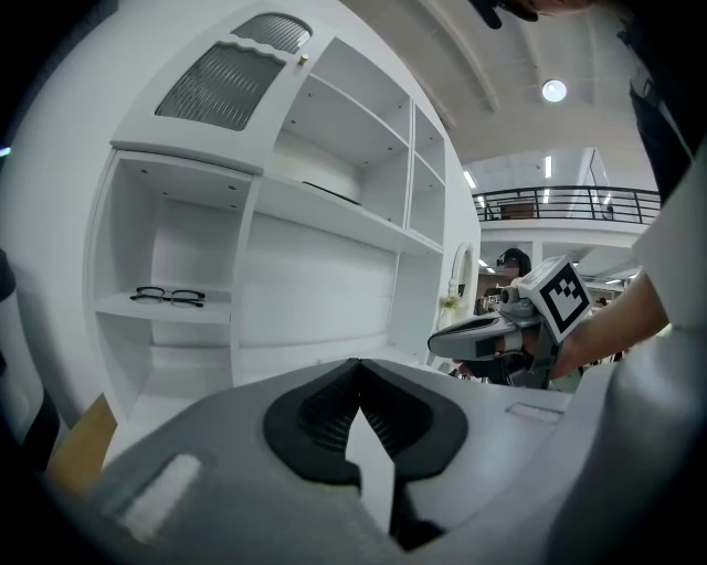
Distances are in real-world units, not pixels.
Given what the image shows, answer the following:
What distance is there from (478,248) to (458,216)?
3.183 ft

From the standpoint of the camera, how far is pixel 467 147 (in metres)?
3.39

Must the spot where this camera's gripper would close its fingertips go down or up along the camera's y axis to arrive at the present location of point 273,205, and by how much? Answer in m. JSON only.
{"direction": "up", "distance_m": 0.240}

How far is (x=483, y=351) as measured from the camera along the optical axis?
14.6cm

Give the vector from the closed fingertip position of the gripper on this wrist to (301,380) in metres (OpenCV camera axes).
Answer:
(-0.034, -0.004, -0.039)

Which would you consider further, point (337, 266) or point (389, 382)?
point (337, 266)

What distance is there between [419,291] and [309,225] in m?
0.55

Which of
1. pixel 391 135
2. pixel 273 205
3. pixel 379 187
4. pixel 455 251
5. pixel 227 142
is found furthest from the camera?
pixel 455 251

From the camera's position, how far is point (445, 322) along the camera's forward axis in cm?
122.6

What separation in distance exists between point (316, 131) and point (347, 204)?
36.6cm

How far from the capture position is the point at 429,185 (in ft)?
2.26

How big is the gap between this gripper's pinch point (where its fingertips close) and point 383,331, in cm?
78.9

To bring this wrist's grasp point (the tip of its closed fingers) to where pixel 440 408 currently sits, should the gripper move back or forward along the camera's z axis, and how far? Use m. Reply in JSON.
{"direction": "back", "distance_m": 0.063}

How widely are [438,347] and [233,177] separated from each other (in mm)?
394

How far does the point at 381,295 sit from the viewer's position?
815mm

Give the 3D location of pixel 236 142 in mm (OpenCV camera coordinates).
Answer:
(-193, -221, 192)

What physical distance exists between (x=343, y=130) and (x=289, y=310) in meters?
0.64

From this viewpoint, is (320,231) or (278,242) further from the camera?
(320,231)

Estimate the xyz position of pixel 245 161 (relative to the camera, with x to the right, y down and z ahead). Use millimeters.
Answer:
(-177, -189, 209)

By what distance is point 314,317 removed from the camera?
60.4cm

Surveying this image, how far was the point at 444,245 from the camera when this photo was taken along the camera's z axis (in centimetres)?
66.7

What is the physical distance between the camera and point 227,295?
416mm

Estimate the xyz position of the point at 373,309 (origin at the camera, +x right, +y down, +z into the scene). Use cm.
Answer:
(8.9, 15.2, 79.1)

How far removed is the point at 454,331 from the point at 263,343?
21.61 inches

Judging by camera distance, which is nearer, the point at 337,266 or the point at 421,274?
the point at 337,266

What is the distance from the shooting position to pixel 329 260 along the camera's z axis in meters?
0.62

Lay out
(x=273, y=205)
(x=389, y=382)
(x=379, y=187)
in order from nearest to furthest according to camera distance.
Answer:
(x=389, y=382) → (x=273, y=205) → (x=379, y=187)
